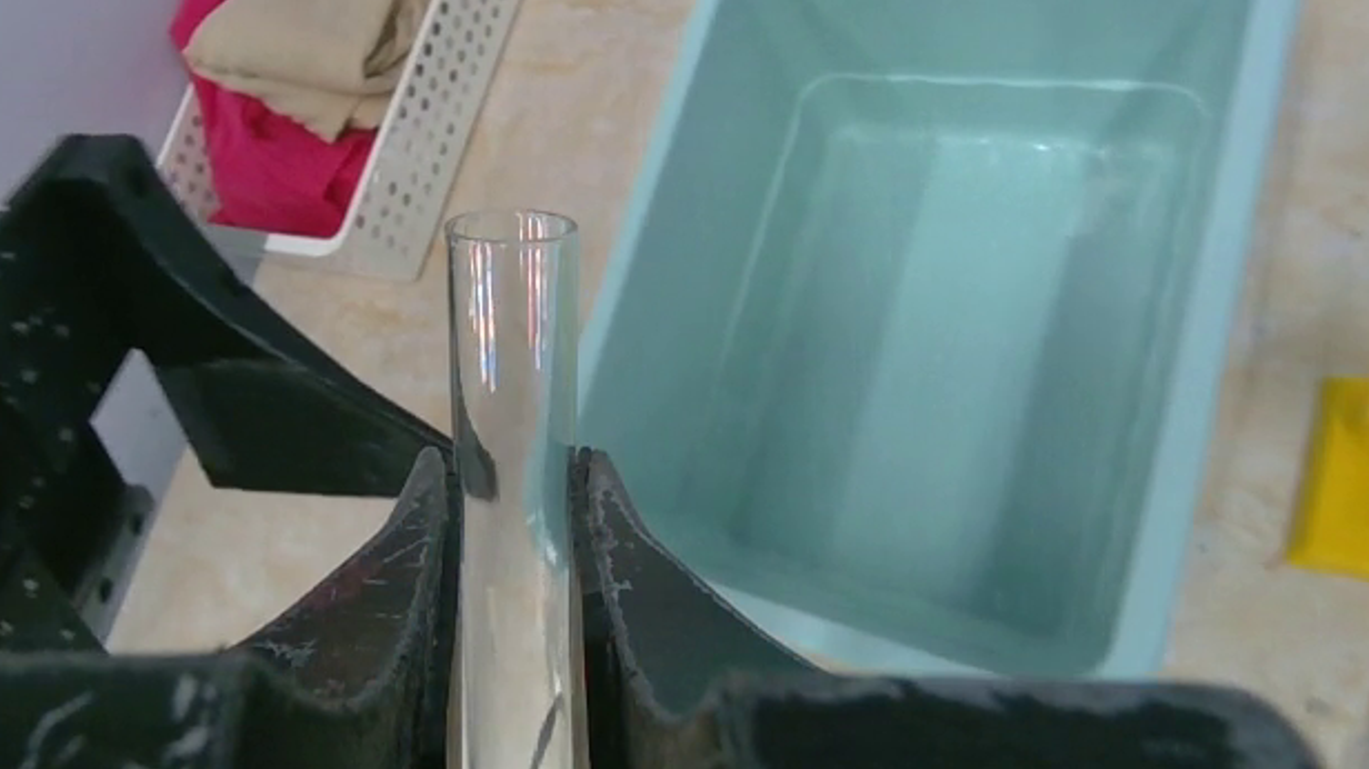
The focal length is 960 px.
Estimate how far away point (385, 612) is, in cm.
8.5
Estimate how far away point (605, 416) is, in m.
0.393
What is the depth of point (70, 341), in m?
0.205
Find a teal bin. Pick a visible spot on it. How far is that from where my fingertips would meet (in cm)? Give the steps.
Where the fingertips would meet: pixel (528, 473), depth ≈ 14.9 cm
Teal bin: pixel (903, 350), depth ≈ 47.1 cm
Ahead = object depth - fingertip depth = 47.1 - 14.9 = 32.2 cm
Right of the fingertips ≈ 17.5 cm
Down from the fingertips ≈ -1.6 cm
Total distance = √(ahead² + right² + down²) = √(32.2² + 17.5² + (-1.6)²) = 36.7 cm
